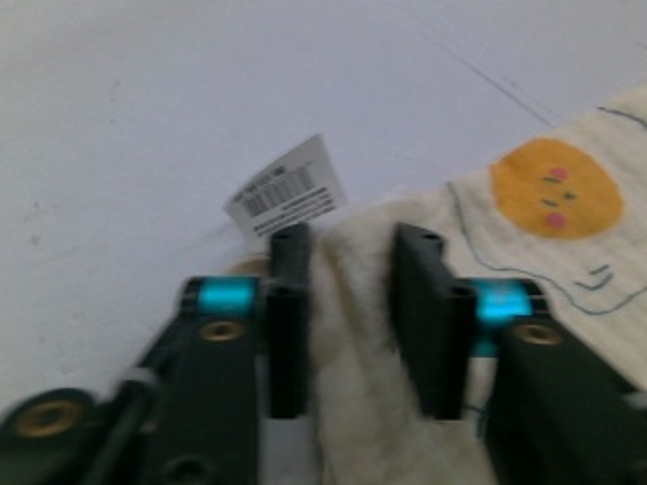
How far does the fabric at pixel column 356, row 304 lie from the point of view of this shot, in inches? Return JSON. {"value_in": 3.7}
How far does pixel column 417, row 267 lie from the point of view of this shot, in inches? Return JSON. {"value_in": 3.3}
How far does the white barcode tag at pixel column 286, row 188 lie from the point of view of this shot, in inches? Return JSON. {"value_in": 3.9}
